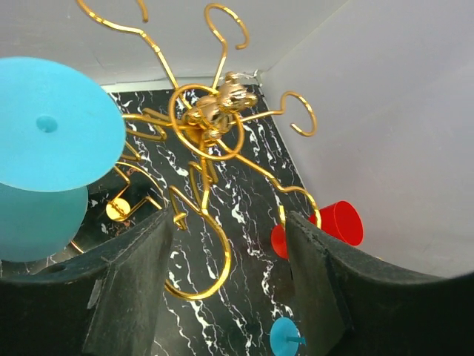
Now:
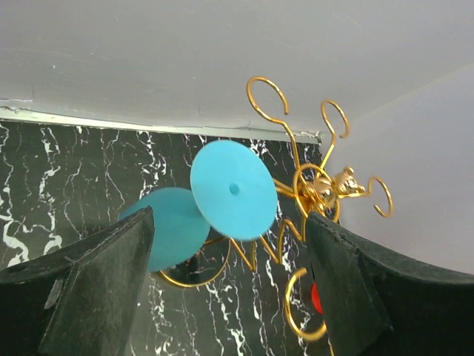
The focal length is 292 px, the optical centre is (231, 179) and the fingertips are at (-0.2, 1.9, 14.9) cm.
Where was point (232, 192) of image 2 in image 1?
[45, 129]
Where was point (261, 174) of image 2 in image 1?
[95, 96]
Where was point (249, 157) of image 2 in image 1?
[71, 77]
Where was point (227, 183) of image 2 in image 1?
[33, 118]
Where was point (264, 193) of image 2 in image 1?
[102, 122]
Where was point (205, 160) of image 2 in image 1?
out of view
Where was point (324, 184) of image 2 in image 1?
[210, 103]
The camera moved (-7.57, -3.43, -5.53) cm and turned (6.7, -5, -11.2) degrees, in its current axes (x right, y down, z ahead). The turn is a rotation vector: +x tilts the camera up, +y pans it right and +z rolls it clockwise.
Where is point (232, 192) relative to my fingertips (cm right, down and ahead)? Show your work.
In image 1: (45, 129)
Lens distortion: small
Corrected for the turn = (45, 129) rotated by (-6.7, 5, 11.2) degrees = (91, 135)
Parallax in x = 91 − 232 = -141 px
Pixels from centre = 91 − 231 = -140 px
Depth = (focal length × move right − pixels from centre × move ahead) / parallax = (292 × (-7.57) − (-140) × (-5.53)) / (-141) = (-2210.44 − 774.2) / (-141) = -2984.64 / (-141) = 21.2 cm
Right of the camera = (x − centre x) × depth / focal length = (232 − 231) × 21.2 / 292 = 0.1 cm
Down from the camera = (y − centre y) × depth / focal length = (192 − 179) × 21.2 / 292 = 0.9 cm
Offset = (right, down, depth) − fingertips = (0.1, 0.9, 21.2) − (-0.2, 1.9, 14.9) = (0.3, -1.0, 6.3) cm
Between the fingers? no
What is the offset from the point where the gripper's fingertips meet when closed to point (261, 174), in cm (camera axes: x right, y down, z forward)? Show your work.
In image 1: (95, 96)
Lens distortion: small
Corrected for the turn = (95, 96) rotated by (-6.7, 5, 11.2) degrees = (142, 113)
Parallax in x = 142 − 261 = -119 px
Pixels from centre = 142 − 231 = -89 px
Depth = (focal length × move right − pixels from centre × move ahead) / parallax = (292 × (-7.57) − (-89) × (-5.53)) / (-119) = (-2210.44 − 492.17) / (-119) = -2702.61 / (-119) = 22.7 cm
Right of the camera = (x − centre x) × depth / focal length = (261 − 231) × 22.7 / 292 = 2.3 cm
Down from the camera = (y − centre y) × depth / focal length = (174 − 179) × 22.7 / 292 = -0.4 cm
Offset = (right, down, depth) − fingertips = (2.3, -0.4, 22.7) − (-0.2, 1.9, 14.9) = (2.5, -2.3, 7.8) cm
Between the fingers? no
